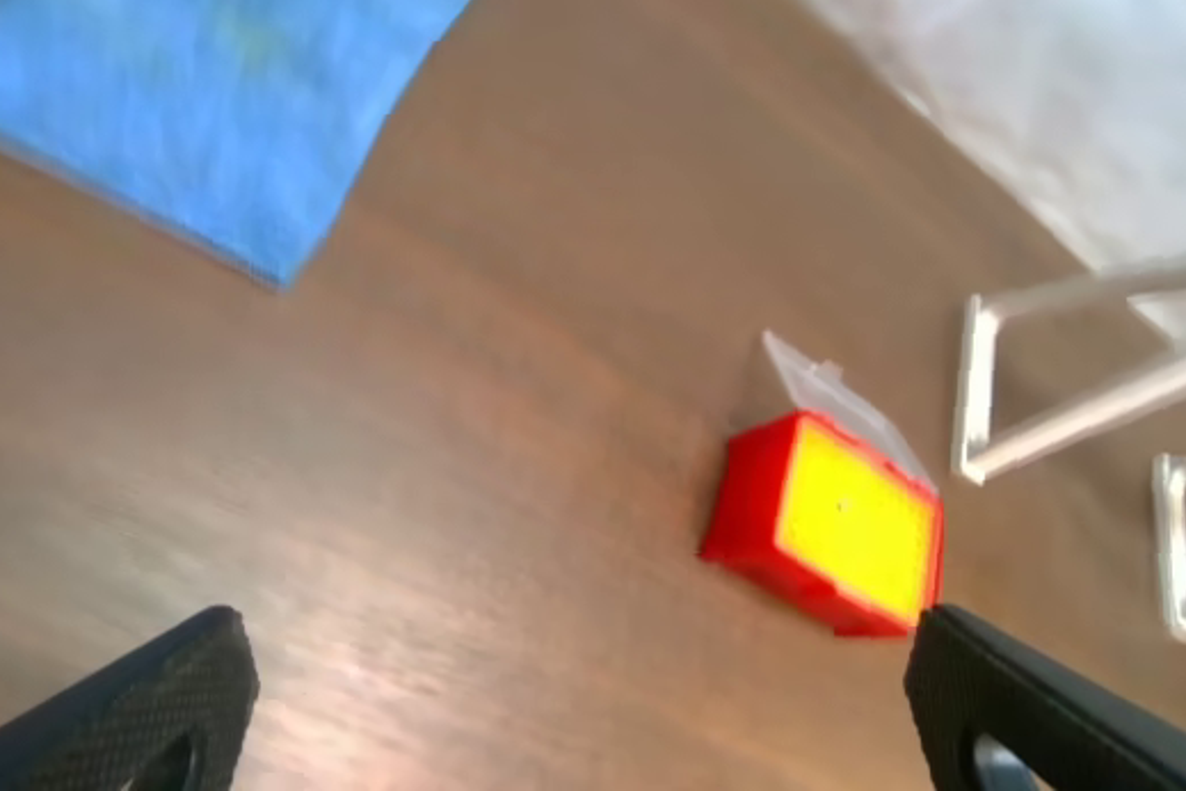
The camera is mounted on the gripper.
| the tip box overall length | 13.9 centimetres |
| the tip box span across | 9.8 centimetres |
| Euclidean distance the tip box @ column 830, row 524 to the cloth @ column 170, row 83 | 39.0 centimetres |
